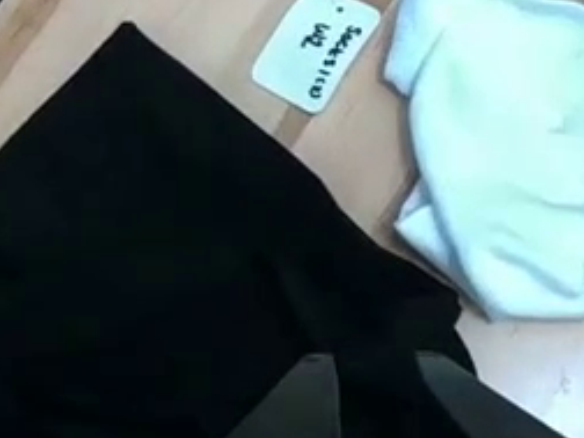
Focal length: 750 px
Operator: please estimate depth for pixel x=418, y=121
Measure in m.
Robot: roughly 0.277 m
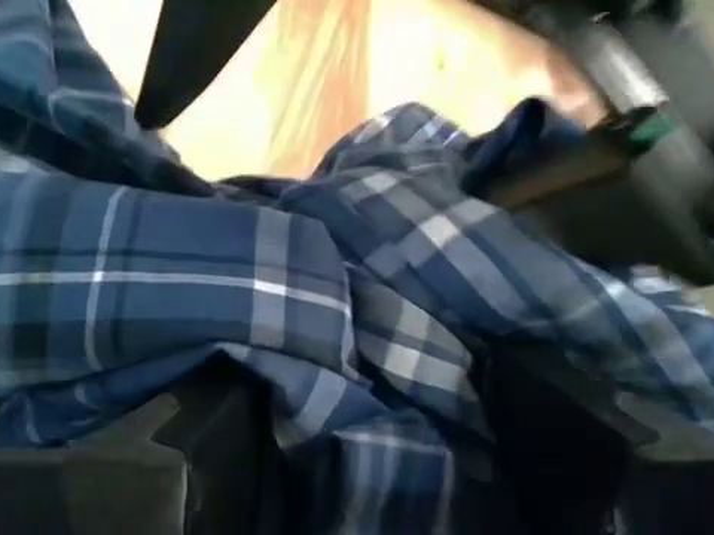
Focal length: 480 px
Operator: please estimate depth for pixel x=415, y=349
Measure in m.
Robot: roughly 0.087 m
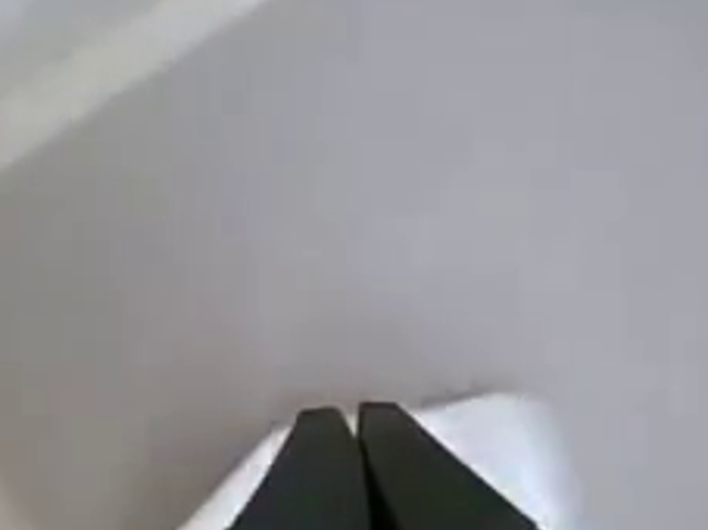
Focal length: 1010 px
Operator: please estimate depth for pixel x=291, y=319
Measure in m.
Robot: roughly 0.252 m
